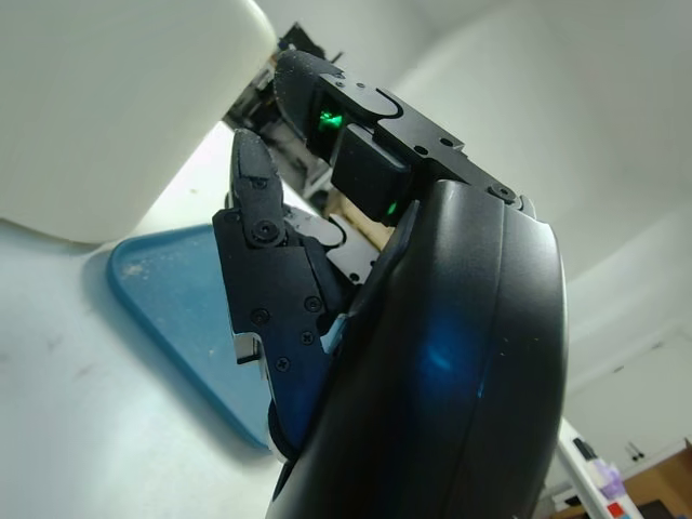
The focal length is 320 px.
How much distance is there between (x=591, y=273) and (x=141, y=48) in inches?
160.79

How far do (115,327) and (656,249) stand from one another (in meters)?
4.283

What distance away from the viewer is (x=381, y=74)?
3769mm

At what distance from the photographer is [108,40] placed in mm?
138

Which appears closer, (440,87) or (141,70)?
(141,70)

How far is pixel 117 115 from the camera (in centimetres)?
15.8

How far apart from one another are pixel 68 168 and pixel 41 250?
5.0 centimetres

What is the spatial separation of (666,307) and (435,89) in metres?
3.135

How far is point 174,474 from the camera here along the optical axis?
0.156m

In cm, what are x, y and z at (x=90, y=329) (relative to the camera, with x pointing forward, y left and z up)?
(17.0, 12.8, -4.0)

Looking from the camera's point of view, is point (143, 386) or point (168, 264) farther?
point (168, 264)

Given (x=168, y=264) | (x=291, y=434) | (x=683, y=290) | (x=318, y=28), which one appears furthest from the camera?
(x=318, y=28)

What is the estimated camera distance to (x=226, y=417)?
0.192m

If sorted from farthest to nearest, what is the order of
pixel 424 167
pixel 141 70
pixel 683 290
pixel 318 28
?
1. pixel 318 28
2. pixel 683 290
3. pixel 141 70
4. pixel 424 167

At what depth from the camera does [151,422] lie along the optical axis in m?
0.164

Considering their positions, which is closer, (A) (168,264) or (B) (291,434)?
(B) (291,434)

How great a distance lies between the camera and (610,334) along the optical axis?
313.5 cm

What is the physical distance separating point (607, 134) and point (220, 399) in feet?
14.316

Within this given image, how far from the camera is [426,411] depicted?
0.049 meters

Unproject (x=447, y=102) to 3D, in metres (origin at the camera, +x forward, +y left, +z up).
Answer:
(3.578, -1.245, 1.678)

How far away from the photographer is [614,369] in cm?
313.3

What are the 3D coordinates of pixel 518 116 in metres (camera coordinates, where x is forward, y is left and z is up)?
(3.415, -1.946, 1.457)

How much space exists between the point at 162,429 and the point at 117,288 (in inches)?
3.30
